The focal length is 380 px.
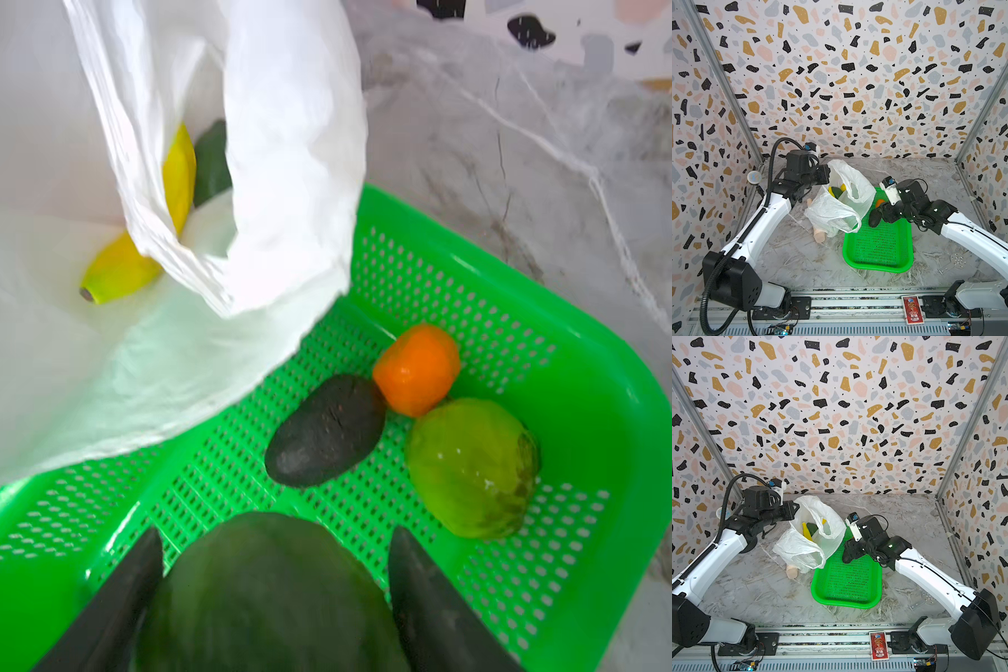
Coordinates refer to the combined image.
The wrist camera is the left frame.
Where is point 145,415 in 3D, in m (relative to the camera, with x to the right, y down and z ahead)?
(-0.085, 0.033, 0.155)

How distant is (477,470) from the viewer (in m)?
0.223

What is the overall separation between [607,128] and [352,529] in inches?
15.94

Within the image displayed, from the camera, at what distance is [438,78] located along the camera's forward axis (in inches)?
15.96

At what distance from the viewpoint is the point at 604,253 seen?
1.158 feet

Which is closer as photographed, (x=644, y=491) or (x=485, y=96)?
(x=644, y=491)

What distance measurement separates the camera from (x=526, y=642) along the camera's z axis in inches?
8.03

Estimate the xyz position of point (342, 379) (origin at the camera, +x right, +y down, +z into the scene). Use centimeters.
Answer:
(0.2, 2.7, 25.9)

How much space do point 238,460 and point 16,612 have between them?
154mm

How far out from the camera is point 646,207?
0.367 meters

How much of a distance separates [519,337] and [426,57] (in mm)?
320

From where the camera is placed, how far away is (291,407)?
11.66 inches

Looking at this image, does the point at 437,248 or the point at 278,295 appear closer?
the point at 278,295

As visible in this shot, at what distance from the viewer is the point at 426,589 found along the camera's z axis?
0.253 feet

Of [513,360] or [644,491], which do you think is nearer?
[644,491]

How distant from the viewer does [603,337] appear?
228 millimetres

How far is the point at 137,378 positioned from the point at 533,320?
22.1 centimetres
